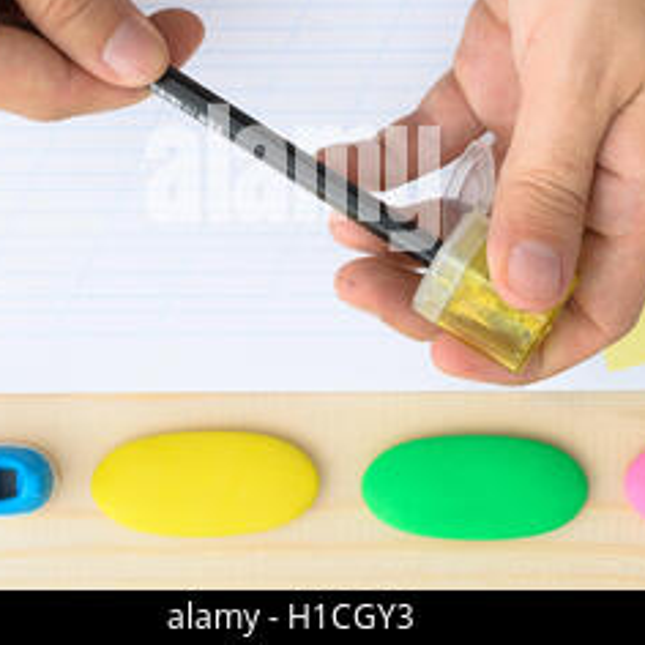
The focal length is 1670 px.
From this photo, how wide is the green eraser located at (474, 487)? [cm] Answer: 2.7
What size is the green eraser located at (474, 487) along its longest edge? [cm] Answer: 6.0
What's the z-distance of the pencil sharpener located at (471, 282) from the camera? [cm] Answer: 39.6
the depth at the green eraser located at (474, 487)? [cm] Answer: 44.3
